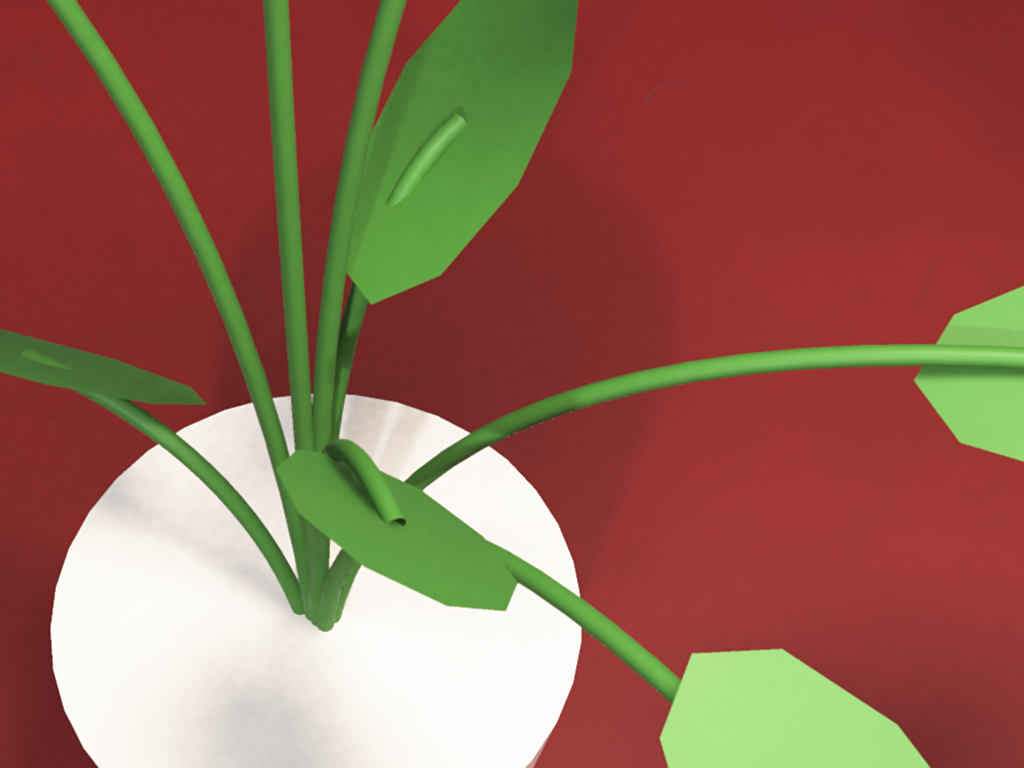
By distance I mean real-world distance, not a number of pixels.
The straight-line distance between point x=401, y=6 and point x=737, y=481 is 325mm.
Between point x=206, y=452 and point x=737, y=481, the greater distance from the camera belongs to point x=737, y=481.
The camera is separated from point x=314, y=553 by 521mm.
